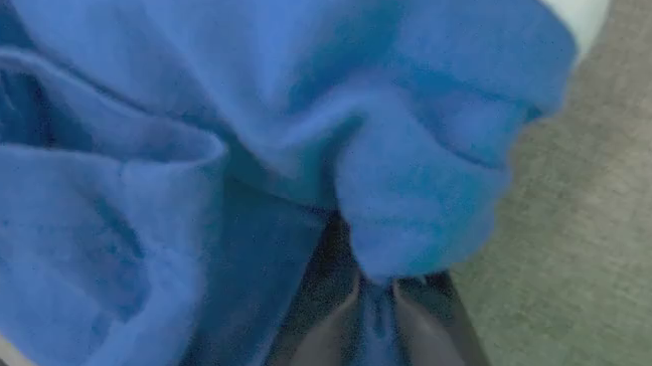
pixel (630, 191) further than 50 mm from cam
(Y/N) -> Y
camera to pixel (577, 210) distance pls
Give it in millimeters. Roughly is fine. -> About 100 mm
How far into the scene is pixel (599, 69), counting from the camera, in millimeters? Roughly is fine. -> About 98 mm
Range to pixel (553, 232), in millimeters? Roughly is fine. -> About 102 mm
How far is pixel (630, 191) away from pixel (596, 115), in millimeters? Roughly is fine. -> About 17 mm
